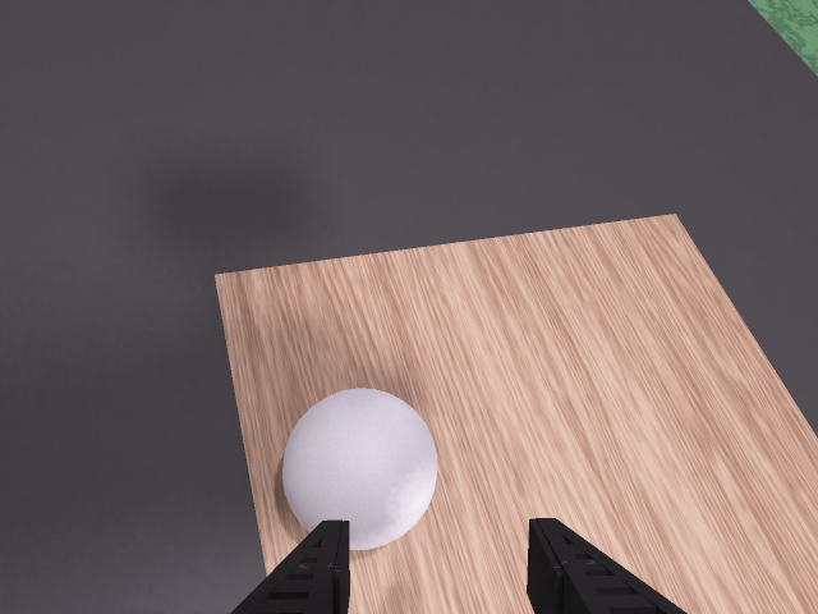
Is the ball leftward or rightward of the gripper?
Left.
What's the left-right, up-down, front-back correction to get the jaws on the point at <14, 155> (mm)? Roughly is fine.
Left by 195 millimeters, then up by 106 millimeters, then forward by 175 millimeters.
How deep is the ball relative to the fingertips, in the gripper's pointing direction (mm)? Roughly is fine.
61 millimeters.
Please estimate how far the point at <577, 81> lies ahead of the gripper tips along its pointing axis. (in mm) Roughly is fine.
310 millimeters.
